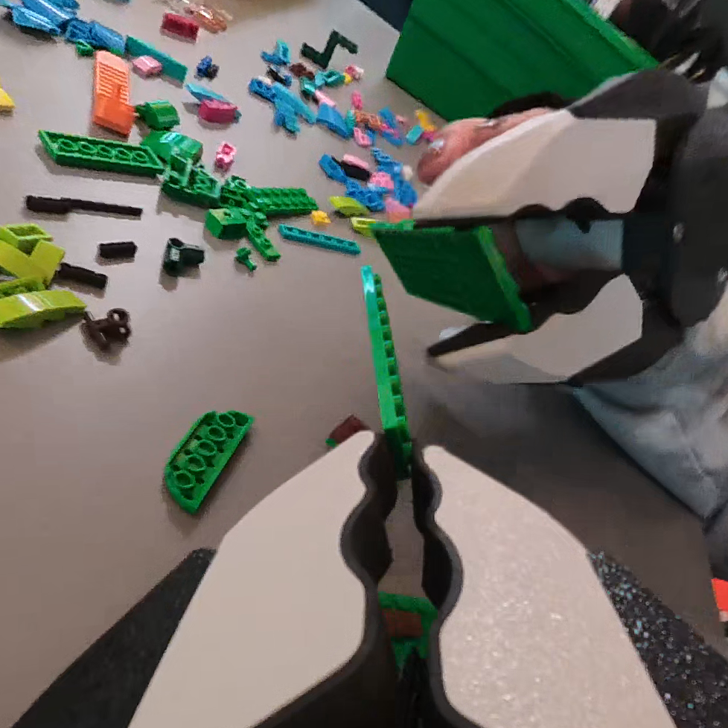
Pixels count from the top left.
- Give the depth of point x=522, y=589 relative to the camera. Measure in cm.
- It's about 8.1 centimeters away.
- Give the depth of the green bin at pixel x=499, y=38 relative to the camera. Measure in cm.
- It's about 60.1 centimeters away.
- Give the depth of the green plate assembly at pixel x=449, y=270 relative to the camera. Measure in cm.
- It's about 19.0 centimeters away.
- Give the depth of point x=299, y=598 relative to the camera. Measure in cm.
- It's about 8.0 centimeters away.
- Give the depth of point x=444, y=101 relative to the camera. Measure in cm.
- It's about 63.9 centimeters away.
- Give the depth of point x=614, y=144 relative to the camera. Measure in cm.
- It's about 19.7 centimeters away.
